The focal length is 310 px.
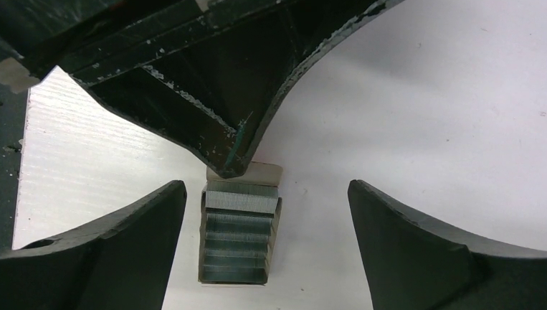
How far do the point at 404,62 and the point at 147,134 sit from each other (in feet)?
0.469

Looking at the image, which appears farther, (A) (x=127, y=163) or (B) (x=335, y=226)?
(B) (x=335, y=226)

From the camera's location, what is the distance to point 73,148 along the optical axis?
6.23 inches

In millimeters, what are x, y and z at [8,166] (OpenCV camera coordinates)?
(-139, 6, 158)

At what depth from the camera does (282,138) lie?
17.1 cm

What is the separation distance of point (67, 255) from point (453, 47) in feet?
0.634

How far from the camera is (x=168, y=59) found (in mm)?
85

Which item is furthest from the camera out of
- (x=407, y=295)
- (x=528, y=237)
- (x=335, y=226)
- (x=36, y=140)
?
(x=528, y=237)

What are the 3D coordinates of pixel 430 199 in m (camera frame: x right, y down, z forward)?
(0.098, 0.028, 0.195)

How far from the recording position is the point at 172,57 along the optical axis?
0.086 meters

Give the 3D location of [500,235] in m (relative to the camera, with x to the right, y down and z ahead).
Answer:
(0.154, 0.054, 0.211)

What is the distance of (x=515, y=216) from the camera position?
208 mm

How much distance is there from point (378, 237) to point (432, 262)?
36 mm

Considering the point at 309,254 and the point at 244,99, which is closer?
the point at 244,99

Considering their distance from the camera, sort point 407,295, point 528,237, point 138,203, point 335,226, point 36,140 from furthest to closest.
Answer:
1. point 528,237
2. point 335,226
3. point 36,140
4. point 138,203
5. point 407,295

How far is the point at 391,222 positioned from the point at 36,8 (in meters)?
0.103

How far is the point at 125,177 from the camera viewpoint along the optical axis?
16.6 centimetres

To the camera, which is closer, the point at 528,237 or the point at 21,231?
the point at 21,231

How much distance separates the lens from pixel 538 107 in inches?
7.34

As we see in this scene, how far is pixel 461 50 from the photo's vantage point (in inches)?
6.68

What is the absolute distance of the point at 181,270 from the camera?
0.187m

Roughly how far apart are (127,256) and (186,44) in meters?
0.061

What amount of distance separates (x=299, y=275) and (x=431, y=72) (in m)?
0.145
